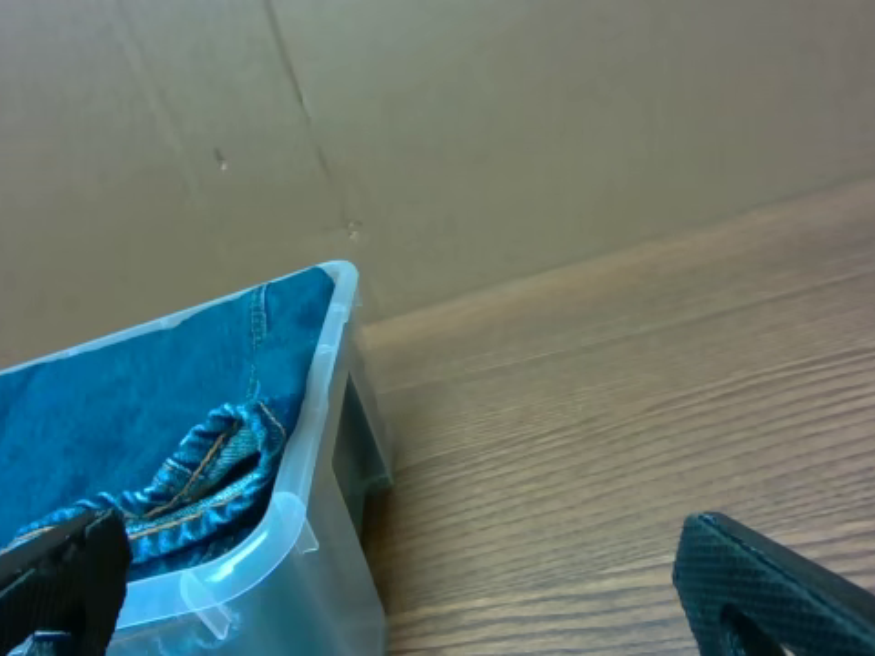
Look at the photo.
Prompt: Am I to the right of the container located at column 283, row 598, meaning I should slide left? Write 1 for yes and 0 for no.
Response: 1

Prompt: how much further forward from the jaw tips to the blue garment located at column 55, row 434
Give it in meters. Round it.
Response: Roughly 0.22 m.

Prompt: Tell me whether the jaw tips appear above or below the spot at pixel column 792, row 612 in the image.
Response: Above.

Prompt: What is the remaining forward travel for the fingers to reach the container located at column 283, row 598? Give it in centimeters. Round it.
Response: Roughly 8 cm.

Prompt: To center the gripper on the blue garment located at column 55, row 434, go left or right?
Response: Left.

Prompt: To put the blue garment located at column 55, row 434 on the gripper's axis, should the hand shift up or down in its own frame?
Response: Down.

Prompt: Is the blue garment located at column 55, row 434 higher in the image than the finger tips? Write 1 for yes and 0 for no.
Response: 1.

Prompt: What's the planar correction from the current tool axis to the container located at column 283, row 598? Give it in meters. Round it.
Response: 0.04 m left / 0.10 m down.

